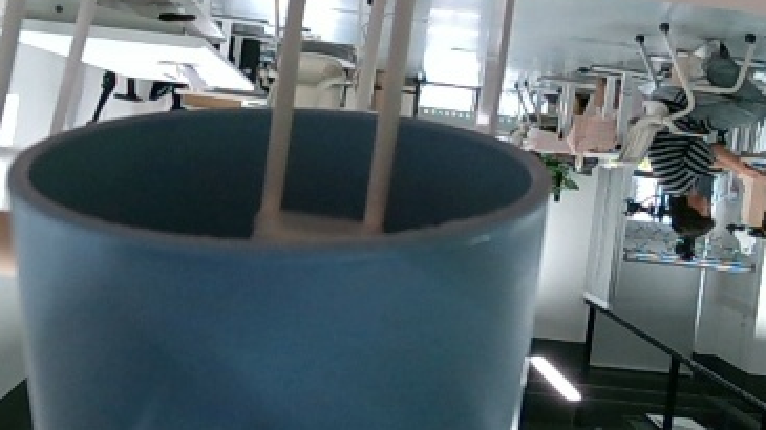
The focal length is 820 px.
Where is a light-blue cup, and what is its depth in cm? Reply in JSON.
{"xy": [275, 424], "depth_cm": 9.1}
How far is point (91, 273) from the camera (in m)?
0.091
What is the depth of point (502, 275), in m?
0.097
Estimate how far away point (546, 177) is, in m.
0.110
